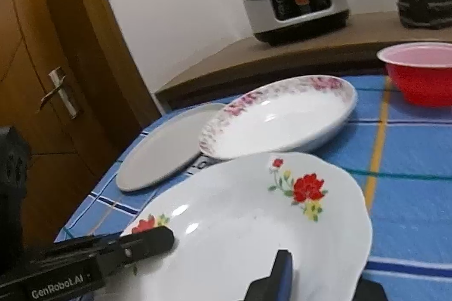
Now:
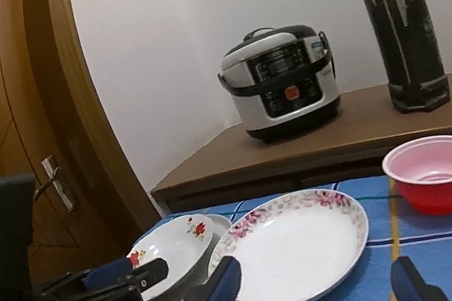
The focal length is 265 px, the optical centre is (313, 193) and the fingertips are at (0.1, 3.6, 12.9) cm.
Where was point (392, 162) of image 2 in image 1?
[389, 55]
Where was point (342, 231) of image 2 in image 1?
[330, 107]
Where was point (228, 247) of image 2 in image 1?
[221, 122]
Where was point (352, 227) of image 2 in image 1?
[341, 103]
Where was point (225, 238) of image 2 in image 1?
[219, 115]
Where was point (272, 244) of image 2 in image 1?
[264, 119]
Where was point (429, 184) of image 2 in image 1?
[419, 67]
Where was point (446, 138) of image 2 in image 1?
[445, 45]
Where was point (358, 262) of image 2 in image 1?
[342, 132]
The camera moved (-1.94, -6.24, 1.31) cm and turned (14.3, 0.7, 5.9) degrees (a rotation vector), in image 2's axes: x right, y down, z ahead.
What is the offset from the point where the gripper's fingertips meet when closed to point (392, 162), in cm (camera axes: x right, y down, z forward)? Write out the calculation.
In image 1: (389, 55)
Lens distortion: too large to triangulate
Depth by eye ≈ 29.3 cm
Right of the camera ≈ 9.0 cm
Down from the camera ≈ -3.6 cm
From the fingertips = (right, down, depth) − fingertips = (9.0, -3.6, 29.3) − (0.1, 3.6, 12.9) = (8.9, -7.2, 16.4) cm
Between the fingers? no
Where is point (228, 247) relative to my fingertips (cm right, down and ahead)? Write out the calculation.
In image 1: (221, 122)
Lens distortion: too large to triangulate
Depth by eye ≈ 29.5 cm
Right of the camera ≈ -10.0 cm
Down from the camera ≈ 6.4 cm
From the fingertips = (right, down, depth) − fingertips = (-10.0, 6.4, 29.5) − (0.1, 3.6, 12.9) = (-10.1, 2.8, 16.6) cm
Between the fingers? no
